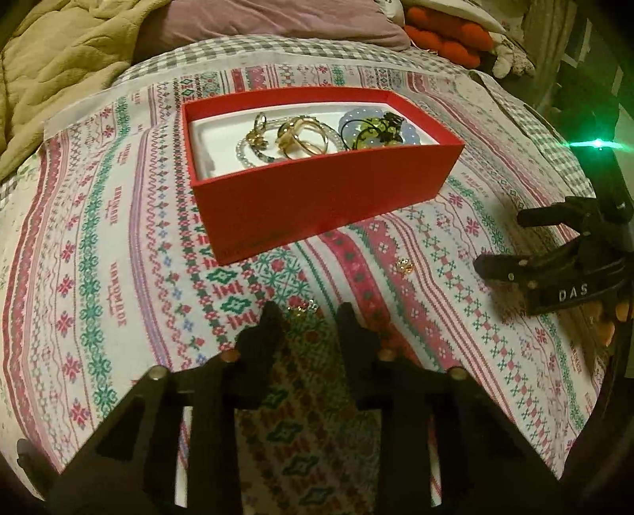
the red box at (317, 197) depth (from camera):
0.119 m
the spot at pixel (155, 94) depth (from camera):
0.212 m
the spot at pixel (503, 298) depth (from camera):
0.135 m
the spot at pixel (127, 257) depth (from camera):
0.118 m
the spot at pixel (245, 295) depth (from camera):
0.118 m
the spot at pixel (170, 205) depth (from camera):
0.143 m
